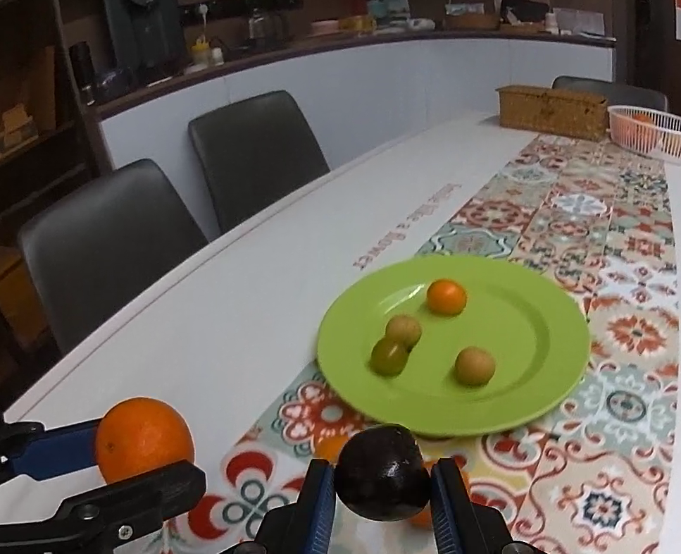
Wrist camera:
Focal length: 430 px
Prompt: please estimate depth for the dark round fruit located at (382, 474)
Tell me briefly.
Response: The depth is 10.5 cm.

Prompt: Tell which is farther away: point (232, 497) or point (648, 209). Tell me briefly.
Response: Looks like point (648, 209).

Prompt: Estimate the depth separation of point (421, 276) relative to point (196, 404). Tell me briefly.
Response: Estimated 7.0 cm.

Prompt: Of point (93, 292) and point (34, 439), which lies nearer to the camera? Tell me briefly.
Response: Point (34, 439) sits closer.

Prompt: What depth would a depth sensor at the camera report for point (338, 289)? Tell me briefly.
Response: Approximately 45.0 cm.

